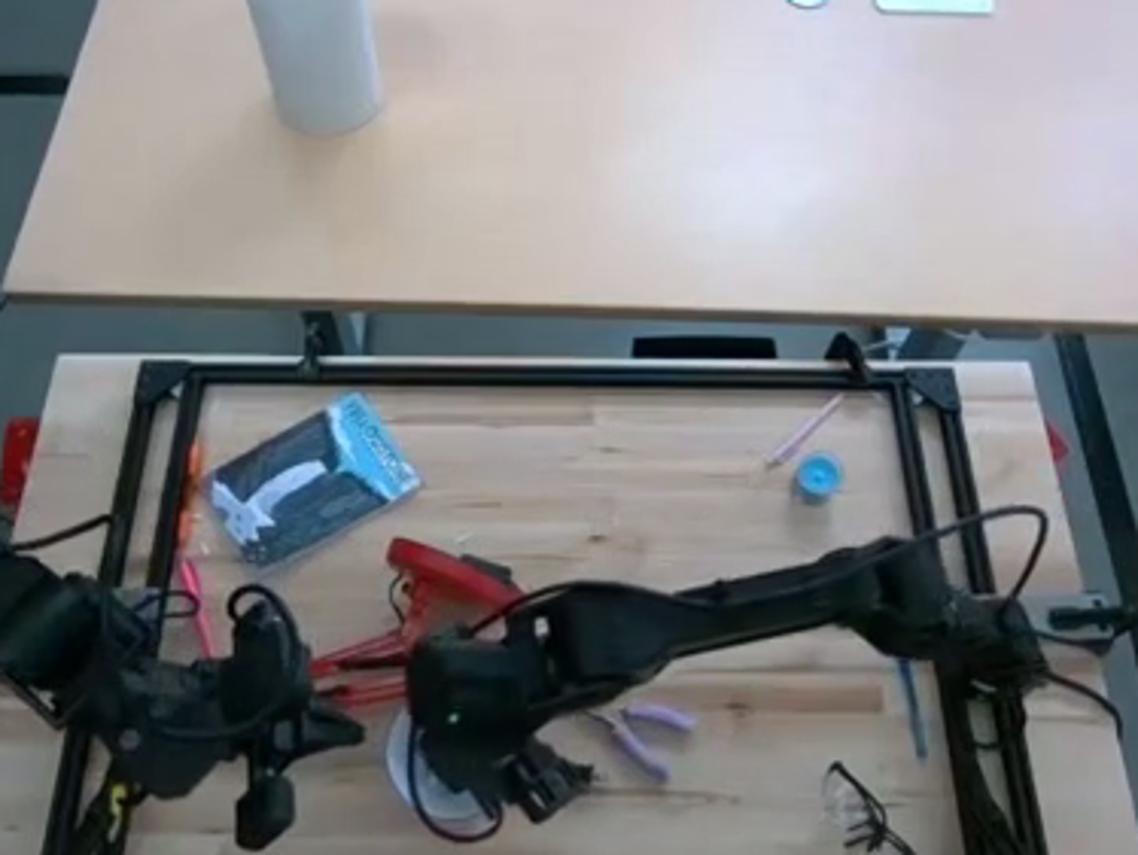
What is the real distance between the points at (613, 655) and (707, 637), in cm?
6.7
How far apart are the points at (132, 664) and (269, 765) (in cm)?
13.4
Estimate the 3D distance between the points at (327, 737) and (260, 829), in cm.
9.7
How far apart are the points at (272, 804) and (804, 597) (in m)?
0.39
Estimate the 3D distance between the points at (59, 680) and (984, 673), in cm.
77.8
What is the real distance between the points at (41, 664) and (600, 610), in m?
0.36
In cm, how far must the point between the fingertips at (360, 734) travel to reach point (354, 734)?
1.3
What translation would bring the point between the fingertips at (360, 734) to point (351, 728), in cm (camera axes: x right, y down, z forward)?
-0.5, -0.7, -1.1
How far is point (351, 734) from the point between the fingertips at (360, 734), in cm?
1.6
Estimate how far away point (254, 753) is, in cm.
68.6
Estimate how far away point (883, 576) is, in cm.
72.7
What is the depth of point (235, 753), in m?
0.68
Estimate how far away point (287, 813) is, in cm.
64.7
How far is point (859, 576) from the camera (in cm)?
66.6
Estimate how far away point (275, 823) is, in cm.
64.0
